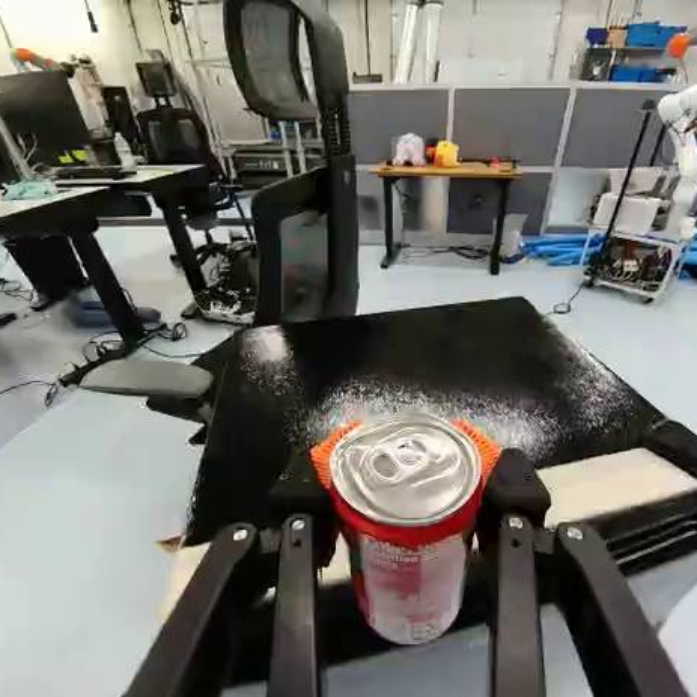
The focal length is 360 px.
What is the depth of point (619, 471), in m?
0.32
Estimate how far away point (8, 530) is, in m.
1.14
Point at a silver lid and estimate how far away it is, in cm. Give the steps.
Position in the image: (405, 470)
Edges: (330, 469), (479, 469)
Span in pixels = 479 - 330 = 149 px
Actual span ~ 5.7 cm
Depth = focal length * actual span / span in pixels = 360 * 5.7 / 149 = 13.8 cm
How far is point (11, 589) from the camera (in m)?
0.99
